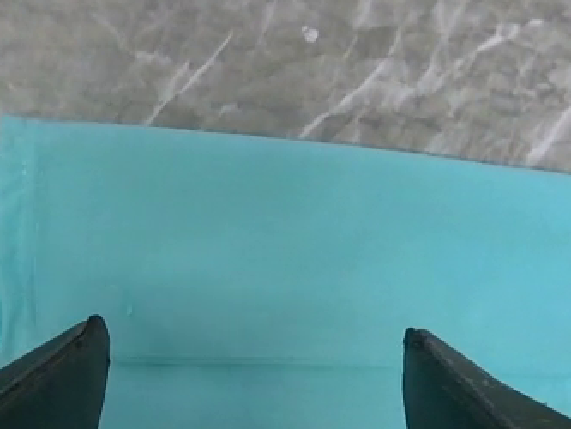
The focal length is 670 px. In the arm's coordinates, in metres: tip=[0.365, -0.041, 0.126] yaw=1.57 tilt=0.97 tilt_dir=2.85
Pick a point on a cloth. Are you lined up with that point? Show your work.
Cloth: pixel (258, 273)
Going straight down, the gripper lands at: (153, 316)
Error right in the picture ~ 0.041 m
Error up in the picture ~ 0.016 m
Picture right, in the arm's axes = (cos(yaw), sin(yaw)) = (cos(1.57), sin(1.57)) = (0.001, 1.000)
Picture up, in the arm's axes = (-sin(yaw), cos(yaw)) = (-1.000, 0.001)
Move = error right * picture right + error up * picture up = 0.041 * (0.001, 1.000) + 0.016 * (-1.000, 0.001) = (-0.016, 0.041) m
New position = tip + move = (0.365, -0.041) + (-0.016, 0.041) = (0.349, 0.000) m
Distance to move = sqrt((-0.016)**2 + 0.041**2) = 0.044 m
Lined up (within 0.02 m)? 0.044 >= 0.02, so no
